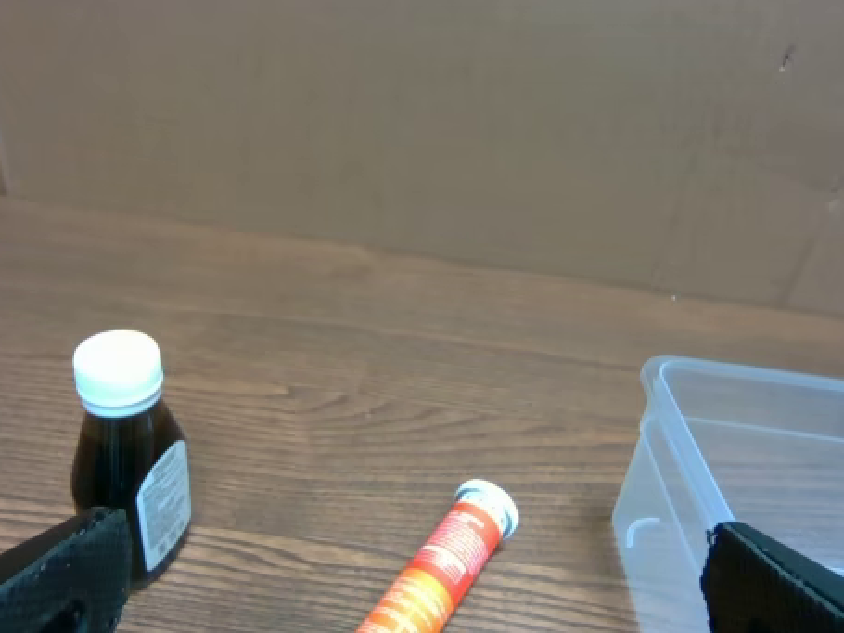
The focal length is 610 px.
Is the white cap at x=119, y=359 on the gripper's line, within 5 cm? No
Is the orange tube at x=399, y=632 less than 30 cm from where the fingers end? Yes
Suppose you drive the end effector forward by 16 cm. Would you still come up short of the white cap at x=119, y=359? No
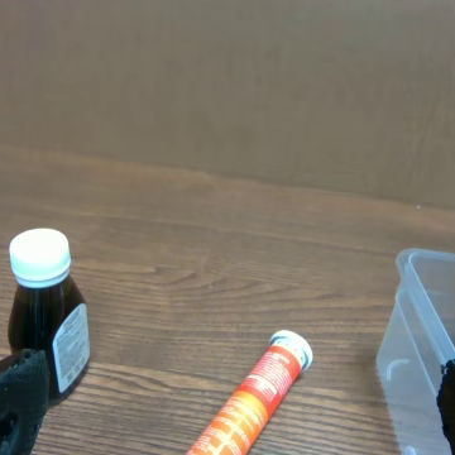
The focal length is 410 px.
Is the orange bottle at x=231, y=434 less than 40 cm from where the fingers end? Yes
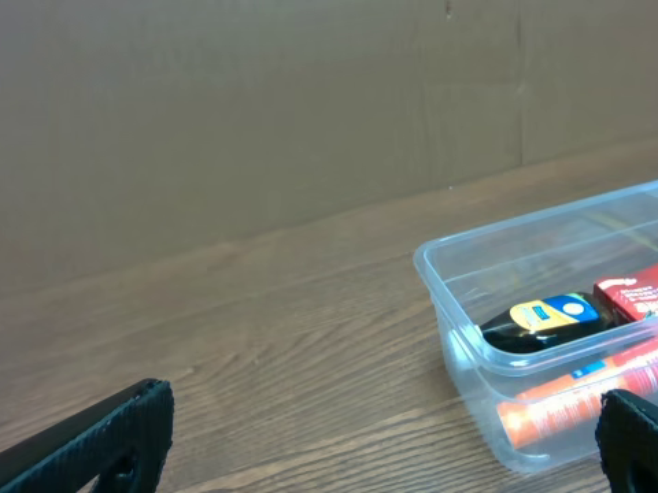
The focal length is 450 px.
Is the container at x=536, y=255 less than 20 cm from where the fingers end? No
